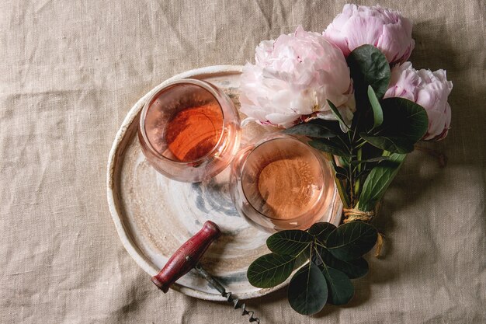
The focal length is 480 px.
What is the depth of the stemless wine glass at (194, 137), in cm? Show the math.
Edges: (189, 78), (189, 183)
Actual size ~ 12.9 cm
Size in pixels = 183 - 78 = 105 px
Distance = focal length * actual size / size in pixels = 480 * 12.9 / 105 = 59.0 cm
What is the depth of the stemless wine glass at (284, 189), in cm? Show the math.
Edges: (229, 185), (335, 186)
Actual size ~ 13.0 cm
Size in pixels = sqrt((335 - 229)**2 + (186 - 185)**2) = 106 px
Distance = focal length * actual size / size in pixels = 480 * 13.0 / 106 = 58.9 cm
